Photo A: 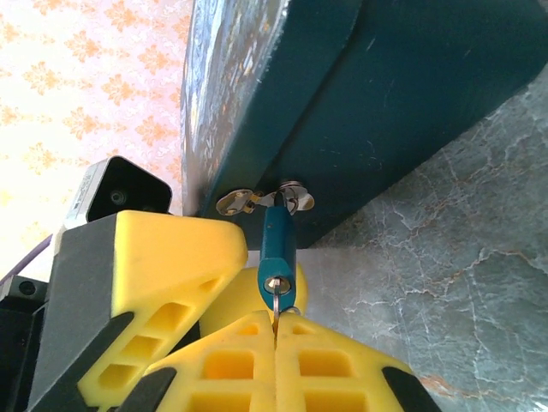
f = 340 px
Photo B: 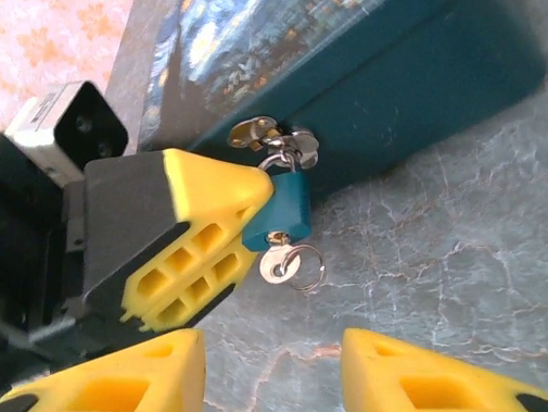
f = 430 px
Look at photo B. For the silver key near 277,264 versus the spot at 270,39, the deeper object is the silver key near 277,264.
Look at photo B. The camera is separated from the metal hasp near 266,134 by 6.1 inches.
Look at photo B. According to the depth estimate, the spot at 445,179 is 6.9 inches from the camera.
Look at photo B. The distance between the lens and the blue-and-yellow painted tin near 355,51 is 4.9 inches.
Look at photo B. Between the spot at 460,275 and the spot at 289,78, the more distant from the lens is the spot at 460,275.
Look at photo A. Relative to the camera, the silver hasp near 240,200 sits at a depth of 4.6 inches.
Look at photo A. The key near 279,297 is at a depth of 3.9 inches.
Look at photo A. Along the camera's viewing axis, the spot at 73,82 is 24.2 inches out.
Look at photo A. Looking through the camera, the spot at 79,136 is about 24.3 inches away.
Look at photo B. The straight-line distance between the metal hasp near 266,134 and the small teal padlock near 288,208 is 1.2 inches.
